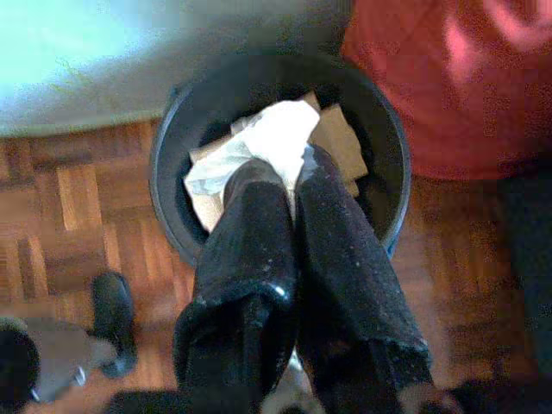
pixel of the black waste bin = (164, 172)
